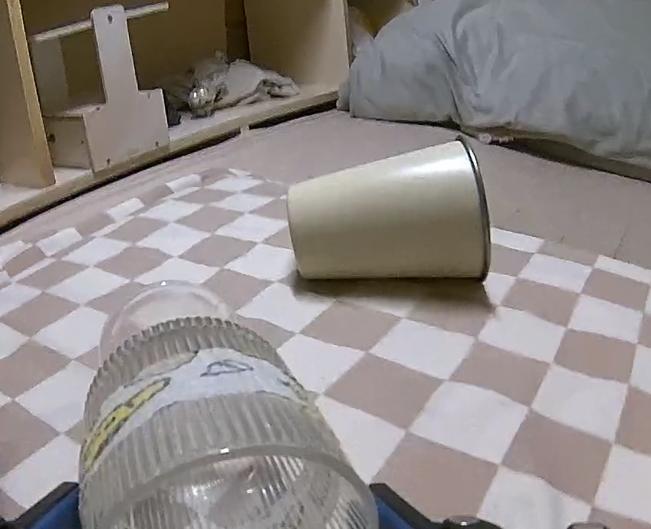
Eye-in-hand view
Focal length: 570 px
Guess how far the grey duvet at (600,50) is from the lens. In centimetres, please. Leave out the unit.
80.9
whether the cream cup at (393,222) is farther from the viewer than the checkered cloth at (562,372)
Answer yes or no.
Yes.
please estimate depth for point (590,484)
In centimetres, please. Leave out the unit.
18.7
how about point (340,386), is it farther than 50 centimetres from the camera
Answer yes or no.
No.
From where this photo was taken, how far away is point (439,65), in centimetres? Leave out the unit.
91.3
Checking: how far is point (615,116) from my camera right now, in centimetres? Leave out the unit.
78.1
